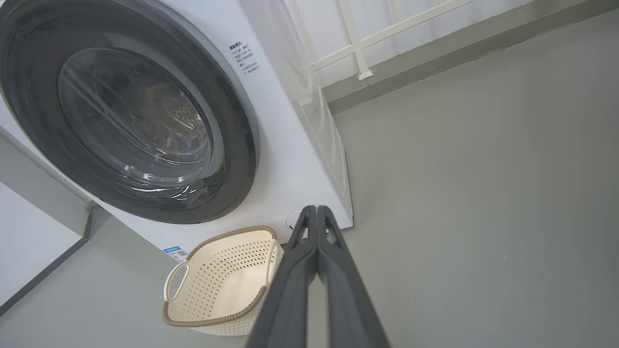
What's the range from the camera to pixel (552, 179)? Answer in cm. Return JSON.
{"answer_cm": 47.1}
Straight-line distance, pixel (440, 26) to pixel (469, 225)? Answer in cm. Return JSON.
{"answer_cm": 104.8}
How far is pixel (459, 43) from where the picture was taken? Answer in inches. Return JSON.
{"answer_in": 40.4}
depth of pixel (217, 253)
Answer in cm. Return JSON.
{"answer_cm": 64.3}
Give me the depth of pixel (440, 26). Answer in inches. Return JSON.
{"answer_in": 43.0}
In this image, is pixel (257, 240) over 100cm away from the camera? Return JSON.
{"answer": false}
